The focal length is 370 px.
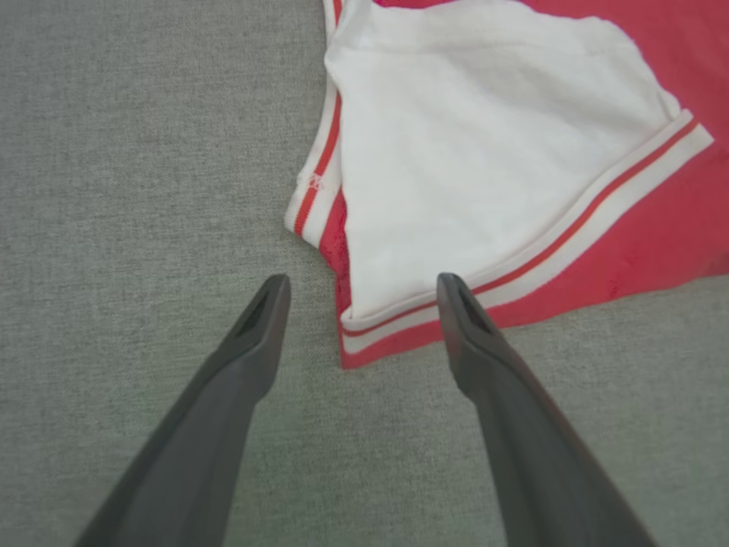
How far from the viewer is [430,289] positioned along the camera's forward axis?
0.438 ft

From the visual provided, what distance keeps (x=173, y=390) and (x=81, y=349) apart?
1.43 inches

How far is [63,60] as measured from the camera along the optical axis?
0.466ft

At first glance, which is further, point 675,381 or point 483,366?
point 675,381

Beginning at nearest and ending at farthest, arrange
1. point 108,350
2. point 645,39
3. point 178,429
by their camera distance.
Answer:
point 178,429 < point 108,350 < point 645,39

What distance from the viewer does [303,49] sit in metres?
0.150

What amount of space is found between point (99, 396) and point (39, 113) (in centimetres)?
11.5

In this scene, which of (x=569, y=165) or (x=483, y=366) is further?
(x=569, y=165)

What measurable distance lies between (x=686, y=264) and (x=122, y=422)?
21.9 cm

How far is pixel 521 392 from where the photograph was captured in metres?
0.071

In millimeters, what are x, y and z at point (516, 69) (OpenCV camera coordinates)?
(60, -80, 143)

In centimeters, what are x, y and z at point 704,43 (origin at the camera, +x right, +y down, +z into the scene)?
(16.0, -10.8, 16.7)

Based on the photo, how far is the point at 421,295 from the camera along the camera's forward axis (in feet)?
0.433

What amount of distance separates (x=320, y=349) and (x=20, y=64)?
17.3 cm

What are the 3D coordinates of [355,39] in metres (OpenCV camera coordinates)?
(-0.004, -0.094, 0.145)

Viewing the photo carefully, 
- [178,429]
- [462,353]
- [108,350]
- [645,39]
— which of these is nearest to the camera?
[178,429]

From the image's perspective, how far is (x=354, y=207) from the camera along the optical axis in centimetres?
13.4

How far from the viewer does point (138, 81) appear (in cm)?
14.2

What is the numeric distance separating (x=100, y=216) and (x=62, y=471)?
91 millimetres

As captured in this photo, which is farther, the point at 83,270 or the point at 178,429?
the point at 83,270

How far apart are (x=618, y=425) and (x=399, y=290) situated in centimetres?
9.8

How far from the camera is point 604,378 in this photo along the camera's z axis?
0.469 ft

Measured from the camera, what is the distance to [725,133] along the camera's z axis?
0.517ft
